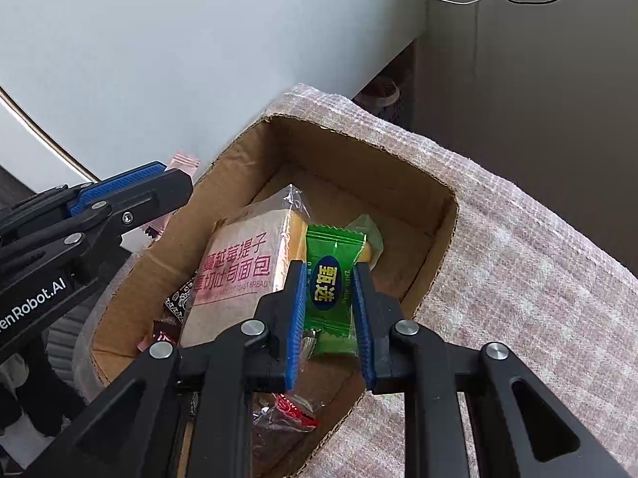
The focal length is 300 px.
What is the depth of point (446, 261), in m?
0.213
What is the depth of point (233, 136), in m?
0.324
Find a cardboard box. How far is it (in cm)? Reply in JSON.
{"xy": [345, 176], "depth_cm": 23.8}
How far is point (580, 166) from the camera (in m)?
0.475
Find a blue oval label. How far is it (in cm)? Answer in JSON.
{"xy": [326, 277], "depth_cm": 11.8}
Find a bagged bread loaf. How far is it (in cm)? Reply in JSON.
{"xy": [251, 251], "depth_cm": 17.5}
